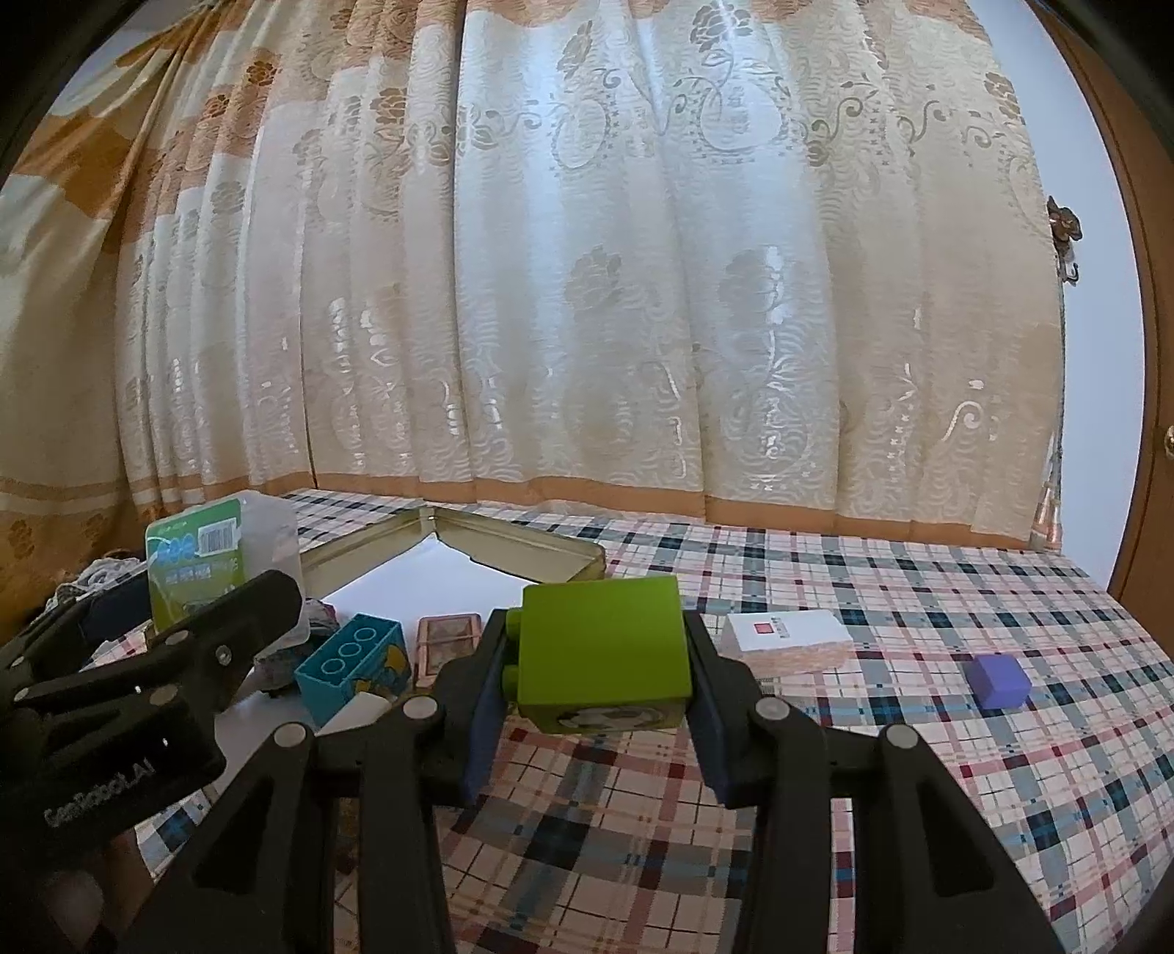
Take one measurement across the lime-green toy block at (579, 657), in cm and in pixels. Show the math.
Physical size ~ 3.8 cm
Edges: (517, 662), (688, 650)
Size in pixels = sqrt((688 - 517)**2 + (662 - 650)**2) = 171 px
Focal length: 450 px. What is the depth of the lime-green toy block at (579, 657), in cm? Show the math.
Distance from the camera = focal length * physical size / size in pixels = 450 * 3.8 / 171 = 10.0 cm
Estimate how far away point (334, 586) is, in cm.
32.5
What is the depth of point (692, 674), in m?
0.09
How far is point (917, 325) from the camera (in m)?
0.35
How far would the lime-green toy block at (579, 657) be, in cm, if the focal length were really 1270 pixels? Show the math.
Distance from the camera = focal length * physical size / size in pixels = 1270 * 3.8 / 171 = 28.2 cm
